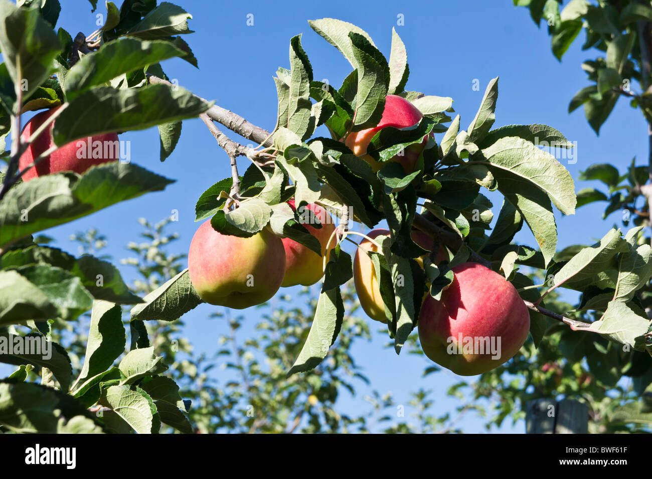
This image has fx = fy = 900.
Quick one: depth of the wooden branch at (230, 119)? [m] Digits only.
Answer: 0.716
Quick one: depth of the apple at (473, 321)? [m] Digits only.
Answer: 0.671
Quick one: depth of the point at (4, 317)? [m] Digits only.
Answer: 0.461
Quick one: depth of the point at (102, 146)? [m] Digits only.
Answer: 0.699
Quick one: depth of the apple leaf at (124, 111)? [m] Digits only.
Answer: 0.482
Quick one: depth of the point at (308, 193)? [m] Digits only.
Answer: 0.595
